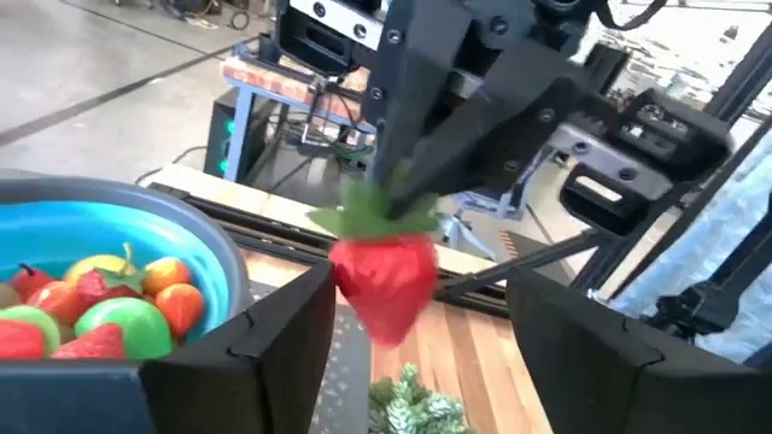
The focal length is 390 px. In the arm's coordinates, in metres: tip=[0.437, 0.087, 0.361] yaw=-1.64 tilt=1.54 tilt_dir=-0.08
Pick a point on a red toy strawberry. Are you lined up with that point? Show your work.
Red toy strawberry: pixel (382, 283)
Spot straight below the gripper: (424, 288)
Gap right in the image ≈ -0.013 m
Gap up in the image ≈ -0.005 m
Image right, in the arm's axes = (cos(yaw), sin(yaw)) = (cos(-1.64), sin(-1.64)) = (-0.069, -0.998)
Image up, in the arm's axes = (-sin(yaw), cos(yaw)) = (0.998, -0.069)
Move = gap right * image right + gap up * image up = -0.013 * (-0.069, -0.998) + (-0.005) * (0.998, -0.069) = (-0.004, 0.013) m
New position = tip + move = (0.437, 0.087) + (-0.004, 0.013) = (0.433, 0.100) m
Distance to move = sqrt((-0.004)^2 + 0.013^2) = 0.014 m
Lined up (within 0.02 m)? 0.014 < 0.02, so yes
